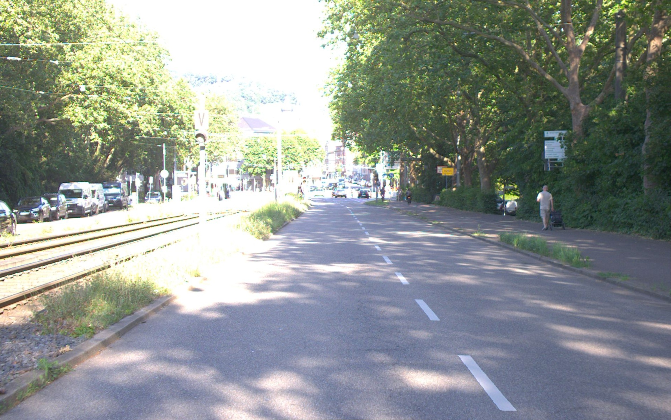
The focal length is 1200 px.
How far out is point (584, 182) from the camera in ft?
151

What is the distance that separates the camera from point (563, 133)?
51.0 m

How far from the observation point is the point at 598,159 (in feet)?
142

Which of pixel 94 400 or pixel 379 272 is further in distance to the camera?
pixel 379 272

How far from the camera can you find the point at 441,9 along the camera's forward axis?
151 ft

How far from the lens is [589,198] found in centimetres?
4550

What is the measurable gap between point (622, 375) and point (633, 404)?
5.27 feet

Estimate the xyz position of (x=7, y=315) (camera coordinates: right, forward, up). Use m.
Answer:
(-4.00, 14.71, -1.34)

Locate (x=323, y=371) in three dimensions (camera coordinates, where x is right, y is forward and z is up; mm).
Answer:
(-84, 10522, -1448)

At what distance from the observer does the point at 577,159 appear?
45667 mm

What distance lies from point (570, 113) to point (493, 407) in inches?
1719

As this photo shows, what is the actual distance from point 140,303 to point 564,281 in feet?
31.8

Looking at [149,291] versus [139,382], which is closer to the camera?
[139,382]

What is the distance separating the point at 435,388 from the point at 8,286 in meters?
11.8

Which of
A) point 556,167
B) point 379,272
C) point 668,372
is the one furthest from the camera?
point 556,167

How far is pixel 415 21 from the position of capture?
45936mm

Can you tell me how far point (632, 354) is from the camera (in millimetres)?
11978

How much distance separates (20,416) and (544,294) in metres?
12.4

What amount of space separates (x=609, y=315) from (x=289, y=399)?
26.1ft

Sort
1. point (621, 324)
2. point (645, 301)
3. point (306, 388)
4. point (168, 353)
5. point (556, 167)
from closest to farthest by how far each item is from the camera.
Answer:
point (306, 388), point (168, 353), point (621, 324), point (645, 301), point (556, 167)

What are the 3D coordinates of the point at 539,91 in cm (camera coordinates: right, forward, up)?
(1019, 5916, 559)

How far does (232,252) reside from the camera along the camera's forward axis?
1033 inches

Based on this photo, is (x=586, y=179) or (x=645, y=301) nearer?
(x=645, y=301)
